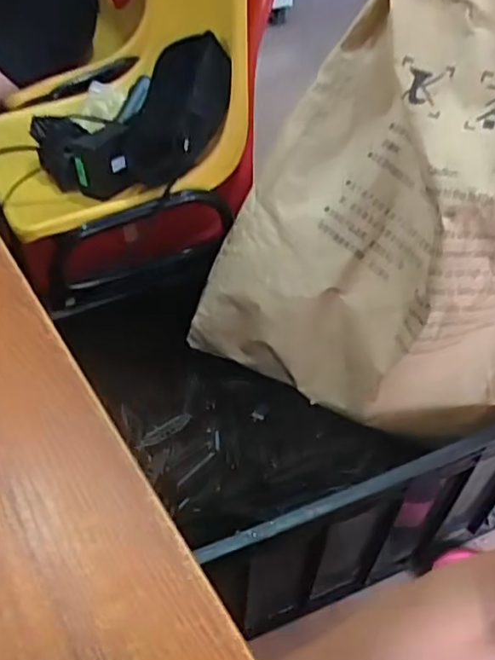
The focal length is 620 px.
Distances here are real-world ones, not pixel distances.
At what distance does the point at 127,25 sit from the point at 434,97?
2.972 ft

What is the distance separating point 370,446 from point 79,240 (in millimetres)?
449

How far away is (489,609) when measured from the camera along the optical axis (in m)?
0.325

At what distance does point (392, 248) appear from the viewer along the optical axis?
724mm

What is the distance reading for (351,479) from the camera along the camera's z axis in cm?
72.4

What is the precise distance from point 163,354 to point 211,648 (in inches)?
25.87

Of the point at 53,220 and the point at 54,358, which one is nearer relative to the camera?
the point at 54,358

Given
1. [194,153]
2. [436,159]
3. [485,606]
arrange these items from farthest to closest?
[194,153]
[436,159]
[485,606]

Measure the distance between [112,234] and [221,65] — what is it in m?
0.284

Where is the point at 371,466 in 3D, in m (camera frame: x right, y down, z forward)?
(0.146, 0.166, 0.742)

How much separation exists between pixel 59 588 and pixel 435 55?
1.993 feet

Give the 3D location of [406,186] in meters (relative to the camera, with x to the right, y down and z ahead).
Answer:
(0.170, -0.150, 0.735)

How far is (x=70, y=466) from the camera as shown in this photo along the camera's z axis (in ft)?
0.978

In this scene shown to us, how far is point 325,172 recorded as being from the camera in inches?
29.88

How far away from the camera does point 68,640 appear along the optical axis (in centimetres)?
23.3

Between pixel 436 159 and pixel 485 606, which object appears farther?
pixel 436 159

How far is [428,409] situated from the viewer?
29.65 inches

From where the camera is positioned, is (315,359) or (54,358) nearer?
(54,358)

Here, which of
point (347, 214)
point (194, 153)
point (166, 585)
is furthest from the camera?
point (194, 153)

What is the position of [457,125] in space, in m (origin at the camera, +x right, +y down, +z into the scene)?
(0.193, -0.185, 0.650)

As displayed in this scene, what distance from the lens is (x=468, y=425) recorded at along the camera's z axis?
755 mm

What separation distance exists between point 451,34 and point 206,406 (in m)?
0.477

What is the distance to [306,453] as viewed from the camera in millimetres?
742
